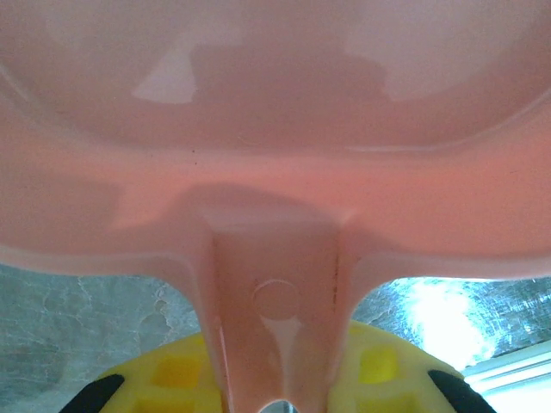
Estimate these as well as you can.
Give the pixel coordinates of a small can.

This image doesn't seem to have a small can in it.

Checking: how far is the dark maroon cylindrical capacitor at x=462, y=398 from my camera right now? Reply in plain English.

I can't answer that: there isn't a dark maroon cylindrical capacitor in the photo.

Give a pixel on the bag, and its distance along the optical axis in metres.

I can't see the bag here.

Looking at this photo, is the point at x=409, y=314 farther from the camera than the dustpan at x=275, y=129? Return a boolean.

True

